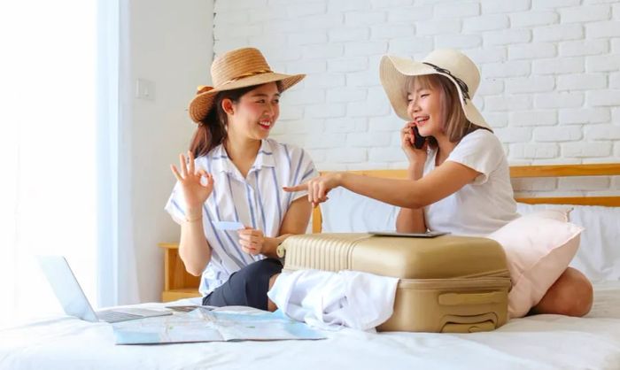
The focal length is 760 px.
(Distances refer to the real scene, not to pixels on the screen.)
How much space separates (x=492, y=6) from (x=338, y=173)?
5.77 ft

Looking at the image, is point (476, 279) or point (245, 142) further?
point (245, 142)

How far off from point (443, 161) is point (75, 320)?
1.01 meters

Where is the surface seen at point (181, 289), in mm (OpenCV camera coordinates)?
(-544, 443, 3211)

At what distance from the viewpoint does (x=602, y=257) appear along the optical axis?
2.50m

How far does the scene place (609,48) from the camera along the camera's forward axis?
296 centimetres

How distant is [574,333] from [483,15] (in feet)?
6.78

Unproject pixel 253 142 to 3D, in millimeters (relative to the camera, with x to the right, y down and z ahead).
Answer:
(-154, -115, 2084)

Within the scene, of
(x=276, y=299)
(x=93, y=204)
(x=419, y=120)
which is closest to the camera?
(x=276, y=299)

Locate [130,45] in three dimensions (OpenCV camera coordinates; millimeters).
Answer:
(-709, -551, 3004)

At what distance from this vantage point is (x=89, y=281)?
2.84 metres

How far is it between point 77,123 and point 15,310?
710mm

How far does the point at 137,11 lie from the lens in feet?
10.4

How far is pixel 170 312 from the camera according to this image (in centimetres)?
165

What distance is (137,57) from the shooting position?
3.15 m

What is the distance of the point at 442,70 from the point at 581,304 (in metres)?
0.65

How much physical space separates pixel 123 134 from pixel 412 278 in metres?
1.82

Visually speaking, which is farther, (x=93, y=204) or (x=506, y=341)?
(x=93, y=204)

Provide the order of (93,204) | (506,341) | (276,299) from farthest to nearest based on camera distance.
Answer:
(93,204), (276,299), (506,341)

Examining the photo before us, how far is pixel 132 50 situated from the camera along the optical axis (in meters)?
3.12

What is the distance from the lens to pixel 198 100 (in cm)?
208

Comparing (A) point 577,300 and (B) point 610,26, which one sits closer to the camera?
(A) point 577,300

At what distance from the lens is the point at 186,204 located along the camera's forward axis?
184 cm
